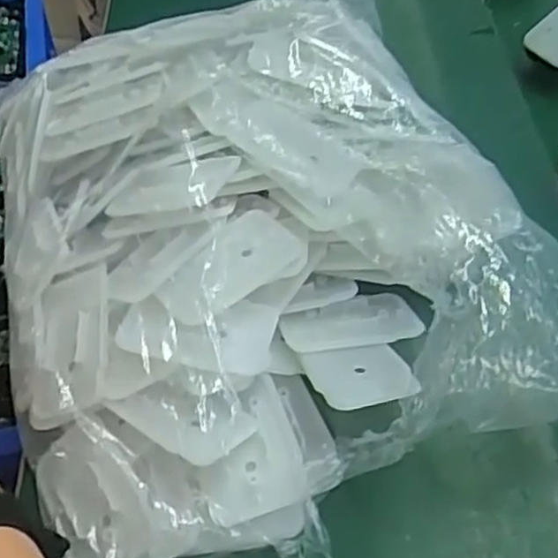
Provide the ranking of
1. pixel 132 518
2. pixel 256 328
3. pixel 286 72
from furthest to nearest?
pixel 286 72, pixel 256 328, pixel 132 518

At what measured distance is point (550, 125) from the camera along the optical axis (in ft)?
1.58

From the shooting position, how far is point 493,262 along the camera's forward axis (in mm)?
279

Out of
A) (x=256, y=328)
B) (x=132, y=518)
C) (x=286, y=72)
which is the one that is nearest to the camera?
(x=132, y=518)

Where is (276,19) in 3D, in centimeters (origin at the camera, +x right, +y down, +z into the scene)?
(-0.1, -15.3, 41.2)

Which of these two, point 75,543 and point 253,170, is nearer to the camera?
point 75,543

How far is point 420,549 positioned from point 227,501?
8.4 cm

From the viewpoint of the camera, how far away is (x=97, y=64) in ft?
1.35

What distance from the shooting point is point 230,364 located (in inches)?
12.16

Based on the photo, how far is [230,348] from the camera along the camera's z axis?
1.051 feet

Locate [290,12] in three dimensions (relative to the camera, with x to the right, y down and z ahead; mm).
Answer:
(7, -158, 414)

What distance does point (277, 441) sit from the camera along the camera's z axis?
31.8 centimetres

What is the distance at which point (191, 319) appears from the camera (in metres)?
0.32

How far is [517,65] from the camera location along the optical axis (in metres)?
0.48

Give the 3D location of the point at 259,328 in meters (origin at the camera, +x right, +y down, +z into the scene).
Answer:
(-0.009, 0.023, 0.327)

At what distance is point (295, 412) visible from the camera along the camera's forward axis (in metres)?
0.33

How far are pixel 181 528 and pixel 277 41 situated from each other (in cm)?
26.3

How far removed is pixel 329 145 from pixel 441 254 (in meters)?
0.10

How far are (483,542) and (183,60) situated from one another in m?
0.29

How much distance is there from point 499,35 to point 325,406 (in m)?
0.33

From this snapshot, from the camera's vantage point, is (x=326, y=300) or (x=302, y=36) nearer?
(x=326, y=300)

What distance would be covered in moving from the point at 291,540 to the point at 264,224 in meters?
0.15

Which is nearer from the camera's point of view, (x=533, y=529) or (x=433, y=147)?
(x=533, y=529)
